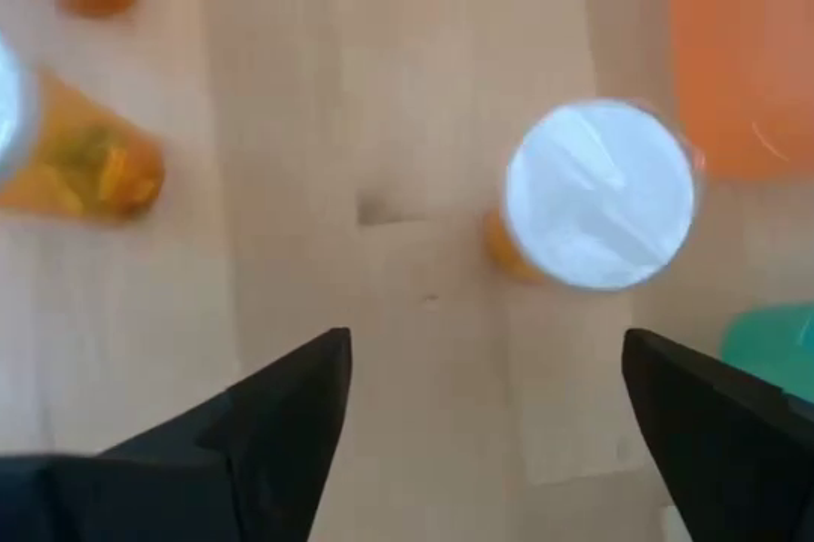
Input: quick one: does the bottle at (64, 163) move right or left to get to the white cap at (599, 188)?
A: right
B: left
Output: A
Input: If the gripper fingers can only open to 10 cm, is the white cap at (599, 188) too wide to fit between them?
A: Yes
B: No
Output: B
